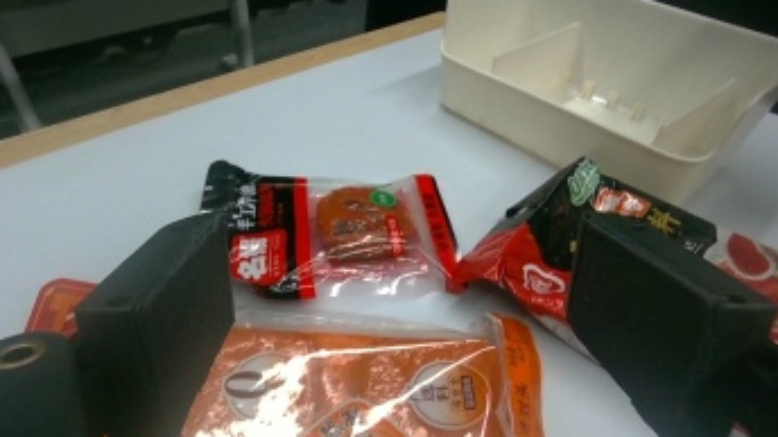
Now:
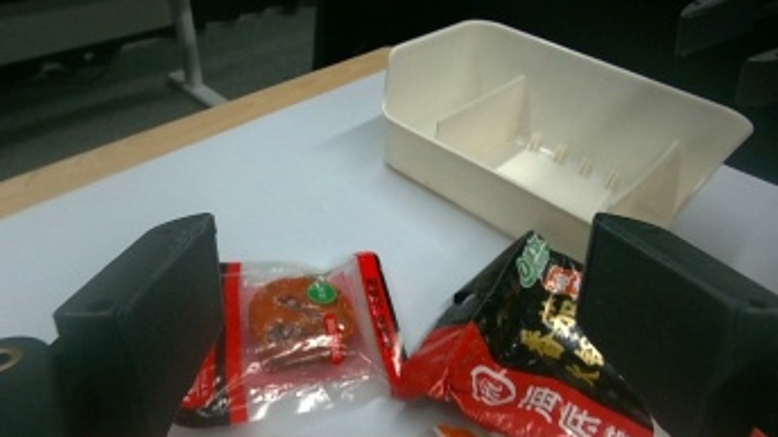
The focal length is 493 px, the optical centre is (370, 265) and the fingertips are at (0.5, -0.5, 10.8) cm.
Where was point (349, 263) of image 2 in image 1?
[408, 182]
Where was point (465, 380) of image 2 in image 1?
[517, 270]
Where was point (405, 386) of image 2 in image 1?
[461, 275]
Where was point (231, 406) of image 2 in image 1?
[301, 285]
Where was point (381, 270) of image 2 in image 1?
[437, 189]
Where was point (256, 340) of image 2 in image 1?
[323, 233]
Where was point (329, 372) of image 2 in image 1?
[390, 262]
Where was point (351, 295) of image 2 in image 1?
[410, 205]
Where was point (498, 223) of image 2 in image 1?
[548, 155]
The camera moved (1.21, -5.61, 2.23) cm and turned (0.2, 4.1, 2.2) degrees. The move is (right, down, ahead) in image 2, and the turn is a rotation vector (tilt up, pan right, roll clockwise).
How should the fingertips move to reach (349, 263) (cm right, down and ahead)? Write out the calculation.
Same point in image 1: (408, 182)
Lens distortion: small
With the camera's turn undone = (408, 182) rotated by (-0.2, -4.1, -2.2) degrees = (369, 183)
Disparity in y = 183 - 263 = -80 px
Pixels from centre = 183 - 265 = -82 px
Depth = (focal length · move down - pixels from centre · move ahead) / disparity = (493 · (-5.61) - (-82) · 2.23) / (-80) = (-2765.73 - (-182.86)) / (-80) = -2582.87 / (-80) = 32.3 cm
Right of the camera = (x - centre x) · depth / focal length = (349 - 370) · 32.3 / 493 = -1.4 cm
Down from the camera = (y - centre y) · depth / focal length = (263 - 265) · 32.3 / 493 = -0.1 cm
From the fingertips = (right, down, depth) - fingertips = (-1.4, -0.1, 32.3) - (0.5, -0.5, 10.8) = (-1.9, 0.4, 21.5) cm
Between the fingers? no
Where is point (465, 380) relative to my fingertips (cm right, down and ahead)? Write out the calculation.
Same point in image 1: (517, 270)
Lens distortion: small
With the camera's turn undone = (517, 270) rotated by (-0.2, -4.1, -2.2) degrees = (479, 267)
Disparity in y = 267 - 380 = -113 px
Pixels from centre = 267 - 265 = 2 px
Depth = (focal length · move down - pixels from centre · move ahead) / disparity = (493 · (-5.61) - 2 · 2.23) / (-113) = (-2765.73 - 4.46) / (-113) = -2770.19 / (-113) = 24.5 cm
Right of the camera = (x - centre x) · depth / focal length = (465 - 370) · 24.5 / 493 = 4.7 cm
Down from the camera = (y - centre y) · depth / focal length = (380 - 265) · 24.5 / 493 = 5.7 cm
From the fingertips = (right, down, depth) - fingertips = (4.7, 5.7, 24.5) - (0.5, -0.5, 10.8) = (4.2, 6.2, 13.7) cm
Between the fingers? no
